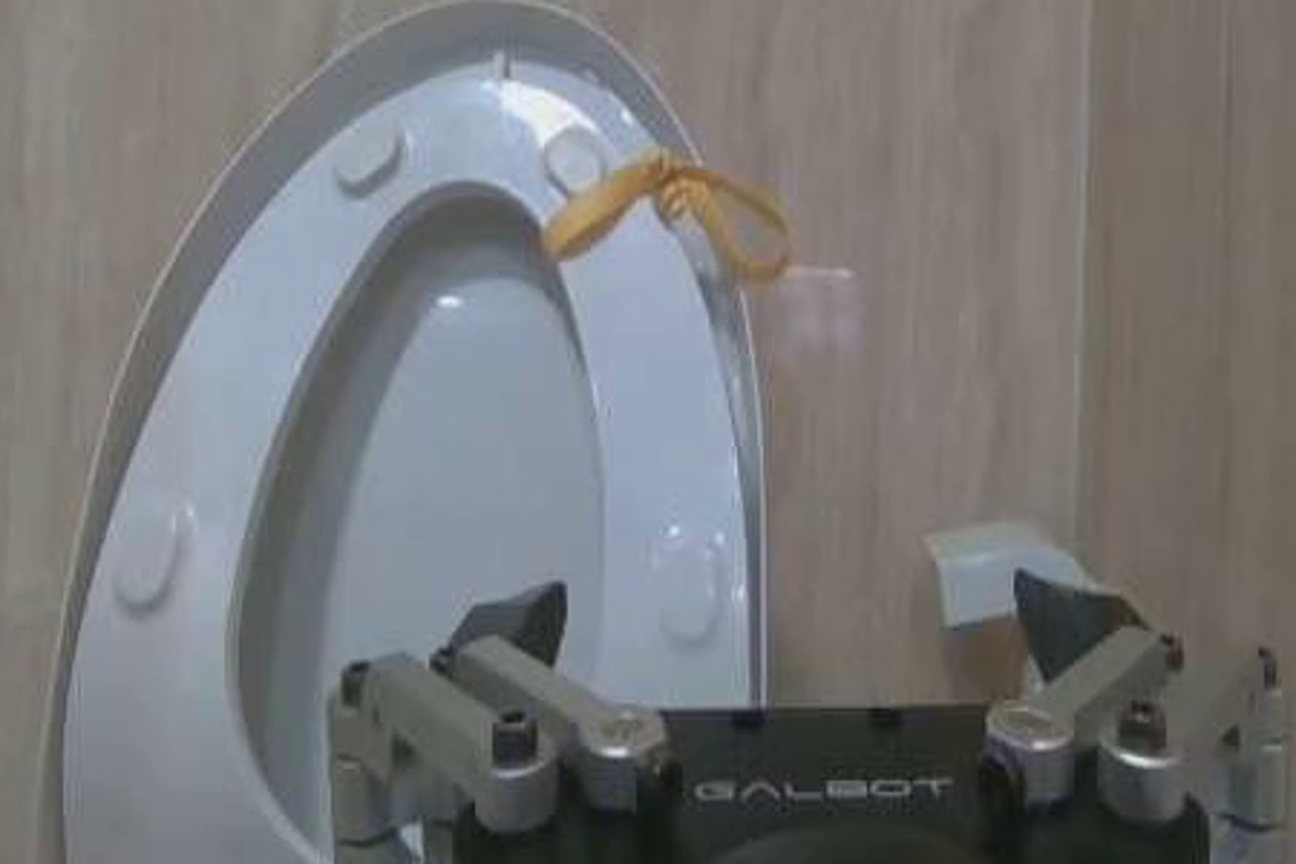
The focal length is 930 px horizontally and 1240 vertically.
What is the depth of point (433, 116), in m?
0.585
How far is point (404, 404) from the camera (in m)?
0.581
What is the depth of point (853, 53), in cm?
70.4
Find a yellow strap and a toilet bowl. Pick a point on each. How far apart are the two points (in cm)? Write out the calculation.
Yellow strap: pixel (689, 191), depth ≈ 55.2 cm
Toilet bowl: pixel (384, 421), depth ≈ 57.9 cm
Gap across the image ≈ 21.9 cm
Depth gap = 57.9 − 55.2 = 2.7 cm
Straight-line distance = √(gap across the image² + depth gap²) = √(21.9² + 2.7²) = 22.1 cm
